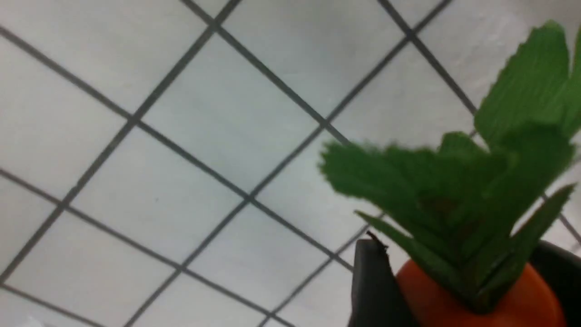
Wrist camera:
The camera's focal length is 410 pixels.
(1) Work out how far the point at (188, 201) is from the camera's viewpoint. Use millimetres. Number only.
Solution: 161
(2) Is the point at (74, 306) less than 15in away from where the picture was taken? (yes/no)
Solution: Yes
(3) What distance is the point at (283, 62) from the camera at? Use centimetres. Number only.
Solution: 14.5
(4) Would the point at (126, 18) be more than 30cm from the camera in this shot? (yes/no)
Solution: No
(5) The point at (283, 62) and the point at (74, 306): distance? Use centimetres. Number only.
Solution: 13.4
